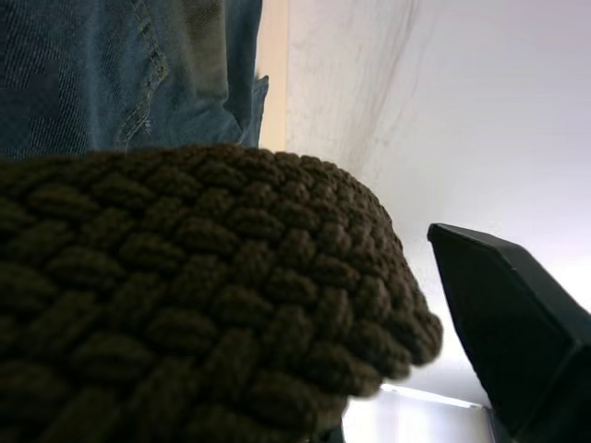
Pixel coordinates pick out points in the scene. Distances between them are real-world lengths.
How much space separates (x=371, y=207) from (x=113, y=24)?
15.1 cm

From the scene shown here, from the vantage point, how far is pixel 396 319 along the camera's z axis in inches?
2.53

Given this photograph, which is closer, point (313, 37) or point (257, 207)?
point (257, 207)

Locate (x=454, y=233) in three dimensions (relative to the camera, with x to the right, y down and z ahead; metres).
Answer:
(0.041, 0.003, 0.090)

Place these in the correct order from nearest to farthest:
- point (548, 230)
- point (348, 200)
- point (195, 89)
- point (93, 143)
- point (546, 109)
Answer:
point (348, 200) → point (93, 143) → point (195, 89) → point (546, 109) → point (548, 230)

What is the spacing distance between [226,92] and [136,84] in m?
0.130

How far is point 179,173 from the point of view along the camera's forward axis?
2.68 inches

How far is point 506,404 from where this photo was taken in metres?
0.073

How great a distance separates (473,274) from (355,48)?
0.632m

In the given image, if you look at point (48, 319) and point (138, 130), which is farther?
point (138, 130)

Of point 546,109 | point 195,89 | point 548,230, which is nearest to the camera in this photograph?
point 195,89

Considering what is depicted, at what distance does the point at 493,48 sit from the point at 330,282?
2.096 ft

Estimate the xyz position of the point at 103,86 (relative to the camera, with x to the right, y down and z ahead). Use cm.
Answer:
(-8.4, -6.0, 15.9)

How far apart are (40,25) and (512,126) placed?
2.414ft

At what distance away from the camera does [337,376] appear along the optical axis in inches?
2.25

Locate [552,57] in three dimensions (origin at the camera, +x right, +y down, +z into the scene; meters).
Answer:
(0.401, -0.249, 0.538)

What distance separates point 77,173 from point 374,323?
0.060 m

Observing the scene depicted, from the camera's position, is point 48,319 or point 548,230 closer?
point 48,319

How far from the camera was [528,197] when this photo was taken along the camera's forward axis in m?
0.794

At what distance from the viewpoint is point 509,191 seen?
793 millimetres

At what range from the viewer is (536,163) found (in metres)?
0.712

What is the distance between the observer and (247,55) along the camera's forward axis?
33.7 centimetres

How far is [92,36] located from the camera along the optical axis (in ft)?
0.483
